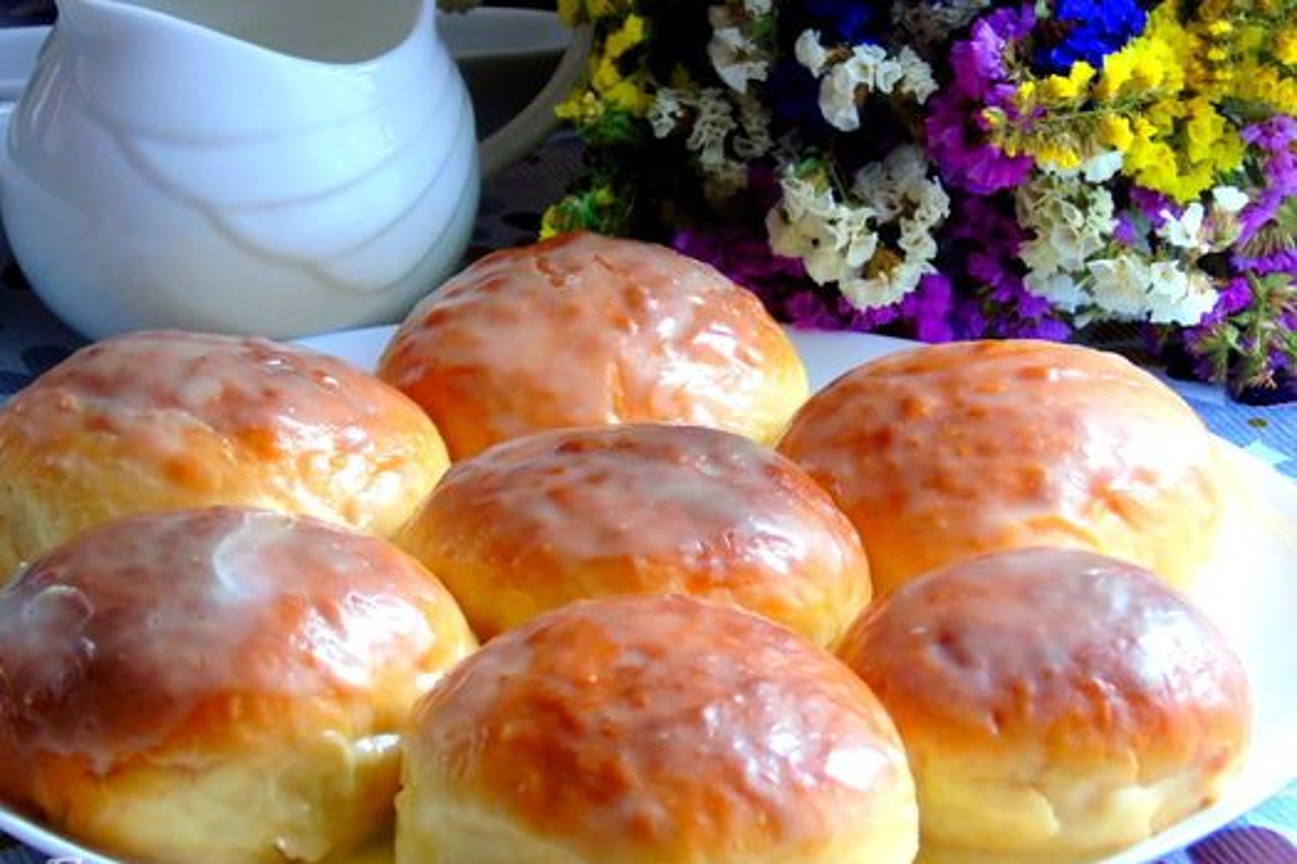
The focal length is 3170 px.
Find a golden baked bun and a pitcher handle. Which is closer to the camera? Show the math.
Golden baked bun: at (206, 686), depth ≈ 54.9 cm
Pitcher handle: at (535, 110), depth ≈ 84.8 cm
Compare the depths: 54.9 < 84.8
Answer: golden baked bun
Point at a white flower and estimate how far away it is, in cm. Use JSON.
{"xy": [820, 231], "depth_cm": 74.1}
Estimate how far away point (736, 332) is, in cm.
68.8
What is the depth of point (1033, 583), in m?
0.570
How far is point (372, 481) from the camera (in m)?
0.634
